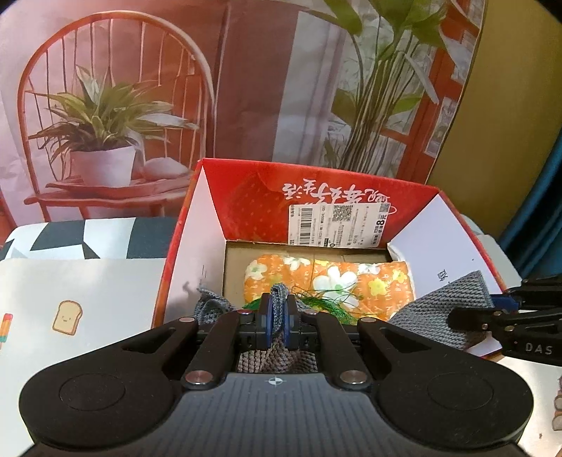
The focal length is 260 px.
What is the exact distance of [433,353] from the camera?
0.062 m

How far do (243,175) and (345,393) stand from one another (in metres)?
0.245

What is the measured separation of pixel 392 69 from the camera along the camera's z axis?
0.366m

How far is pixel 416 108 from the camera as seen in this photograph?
0.429 m

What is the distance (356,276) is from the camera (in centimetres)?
28.9

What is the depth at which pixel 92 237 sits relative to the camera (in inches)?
12.67

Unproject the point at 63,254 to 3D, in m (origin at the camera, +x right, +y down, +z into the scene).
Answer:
(-0.310, 0.027, 0.286)

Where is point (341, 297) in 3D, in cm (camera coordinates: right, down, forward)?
(7.0, 6.7, 27.5)

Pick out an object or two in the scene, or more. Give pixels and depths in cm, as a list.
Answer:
- box (246, 190): 28.2 cm
- orange flowered cloth (327, 281): 28.5 cm

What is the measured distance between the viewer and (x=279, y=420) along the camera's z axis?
0.146 ft

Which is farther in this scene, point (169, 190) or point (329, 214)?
point (169, 190)

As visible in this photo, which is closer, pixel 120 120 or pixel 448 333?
pixel 448 333

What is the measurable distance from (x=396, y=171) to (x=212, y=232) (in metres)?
0.444

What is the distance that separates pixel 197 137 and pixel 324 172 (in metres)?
0.263

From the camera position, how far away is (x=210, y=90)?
363 mm

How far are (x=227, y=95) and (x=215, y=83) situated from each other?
2.9 cm

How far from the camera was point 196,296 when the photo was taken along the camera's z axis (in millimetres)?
195

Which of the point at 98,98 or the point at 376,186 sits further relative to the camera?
the point at 98,98
